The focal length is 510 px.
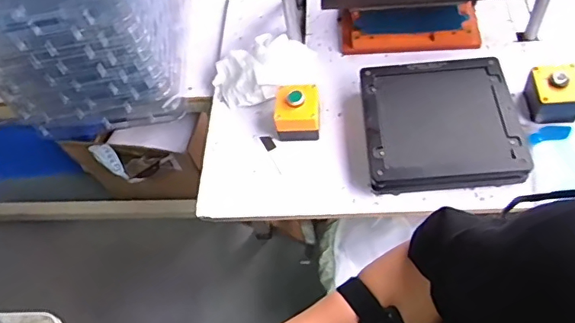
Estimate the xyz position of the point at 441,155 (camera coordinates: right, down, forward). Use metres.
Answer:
(0.240, -0.009, 0.790)

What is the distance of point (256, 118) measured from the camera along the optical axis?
2.980 ft

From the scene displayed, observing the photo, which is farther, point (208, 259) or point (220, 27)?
point (208, 259)

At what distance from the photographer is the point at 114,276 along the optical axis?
153.1 cm

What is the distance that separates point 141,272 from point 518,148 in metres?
1.141

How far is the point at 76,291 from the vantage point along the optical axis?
5.142ft

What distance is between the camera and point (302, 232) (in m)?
1.408

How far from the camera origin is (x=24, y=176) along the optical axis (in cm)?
156.1

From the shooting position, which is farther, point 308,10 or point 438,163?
point 308,10

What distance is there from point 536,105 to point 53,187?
1318 millimetres

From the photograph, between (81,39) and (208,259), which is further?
(208,259)

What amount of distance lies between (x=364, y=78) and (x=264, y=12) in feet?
0.984

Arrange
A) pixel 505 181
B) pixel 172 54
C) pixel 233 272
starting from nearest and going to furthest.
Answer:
pixel 505 181 < pixel 172 54 < pixel 233 272

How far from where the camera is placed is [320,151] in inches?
33.75

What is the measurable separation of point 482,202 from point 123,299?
1.142 meters

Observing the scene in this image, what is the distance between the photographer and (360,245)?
1135mm

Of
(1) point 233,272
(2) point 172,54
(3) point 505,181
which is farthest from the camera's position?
(1) point 233,272

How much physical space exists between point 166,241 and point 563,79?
1.120 m

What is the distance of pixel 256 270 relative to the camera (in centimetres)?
147.5

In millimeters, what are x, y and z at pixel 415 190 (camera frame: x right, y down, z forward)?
(195, 44, 772)

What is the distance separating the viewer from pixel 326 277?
3.336 feet

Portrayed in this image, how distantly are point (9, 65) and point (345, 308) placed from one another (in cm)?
71.0

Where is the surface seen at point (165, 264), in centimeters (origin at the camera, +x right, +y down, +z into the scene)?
(-35.2, 29.7, 151.6)
